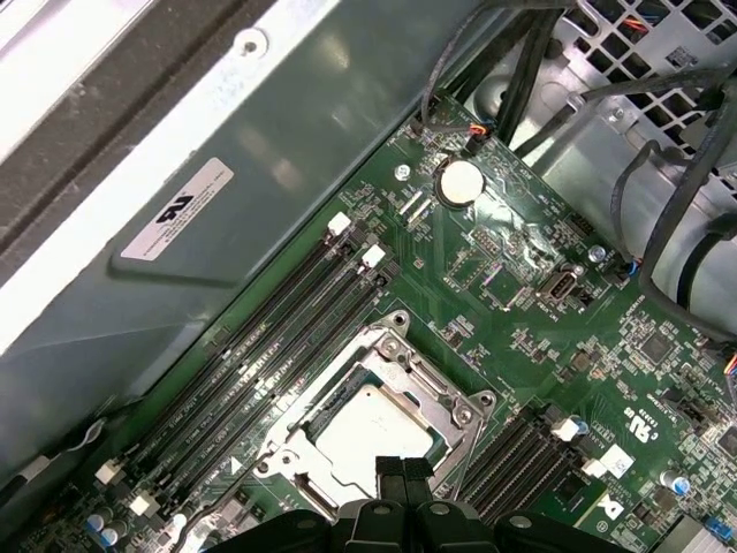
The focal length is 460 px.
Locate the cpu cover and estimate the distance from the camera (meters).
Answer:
(443, 403), 0.212 meters

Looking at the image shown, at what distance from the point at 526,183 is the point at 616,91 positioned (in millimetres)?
65

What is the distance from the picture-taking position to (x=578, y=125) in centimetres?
23.5

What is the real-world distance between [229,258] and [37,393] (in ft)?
0.23

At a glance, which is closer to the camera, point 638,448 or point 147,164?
point 147,164

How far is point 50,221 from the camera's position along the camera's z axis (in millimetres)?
66

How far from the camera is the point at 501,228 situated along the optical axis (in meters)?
0.22

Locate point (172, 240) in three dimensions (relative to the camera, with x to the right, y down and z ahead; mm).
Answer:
(-49, -11, 113)

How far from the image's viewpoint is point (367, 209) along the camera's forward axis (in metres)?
0.22

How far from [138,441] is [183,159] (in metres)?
0.19

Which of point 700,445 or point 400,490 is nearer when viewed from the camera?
point 400,490

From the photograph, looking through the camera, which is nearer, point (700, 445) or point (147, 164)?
point (147, 164)

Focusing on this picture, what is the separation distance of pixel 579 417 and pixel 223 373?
0.551 ft

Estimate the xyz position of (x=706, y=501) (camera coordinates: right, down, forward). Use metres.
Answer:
(0.163, 0.105, 0.217)

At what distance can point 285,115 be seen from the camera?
11.2 cm

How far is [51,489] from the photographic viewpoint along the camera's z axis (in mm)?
205

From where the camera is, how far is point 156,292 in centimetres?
13.1

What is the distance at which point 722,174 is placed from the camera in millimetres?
148
